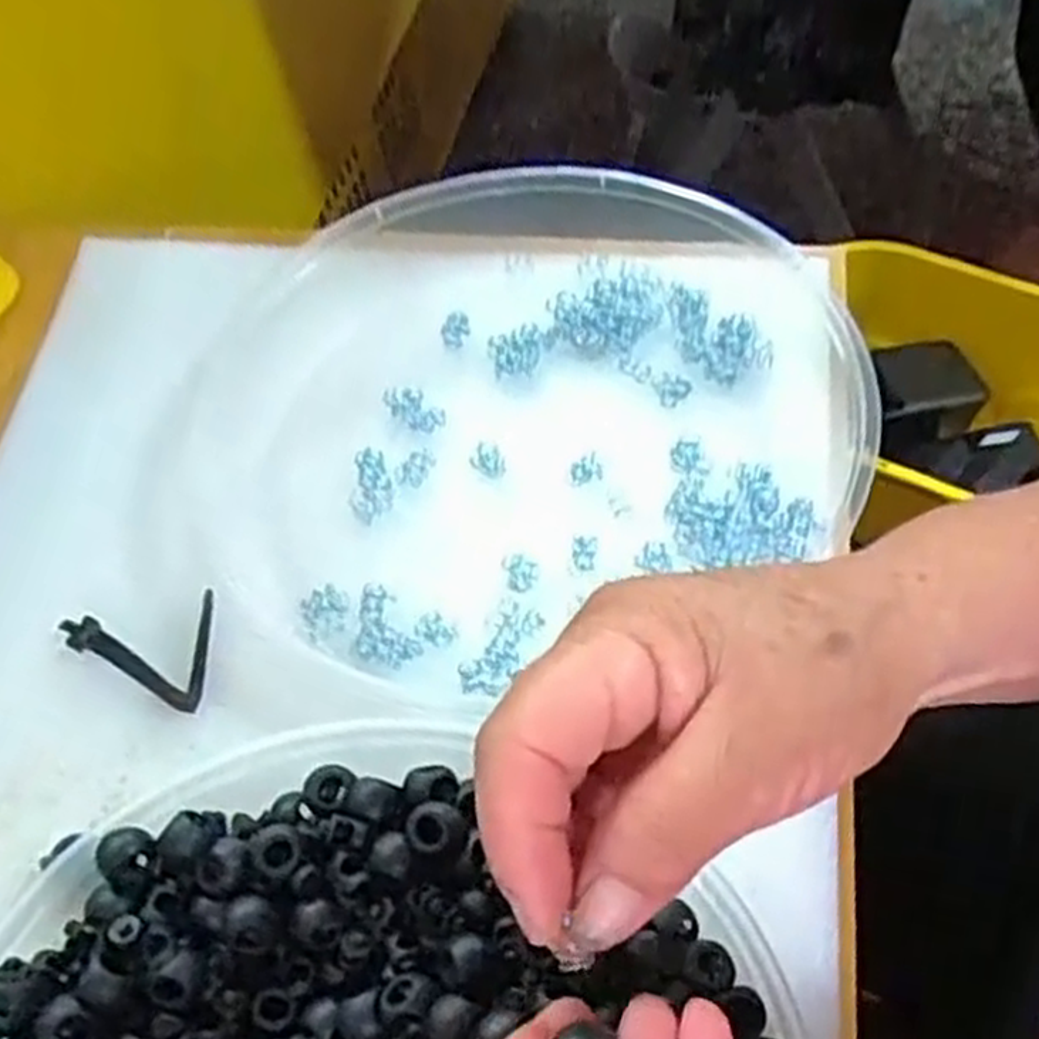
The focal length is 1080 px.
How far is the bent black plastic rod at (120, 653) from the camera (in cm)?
37.3
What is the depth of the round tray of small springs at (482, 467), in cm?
41.2
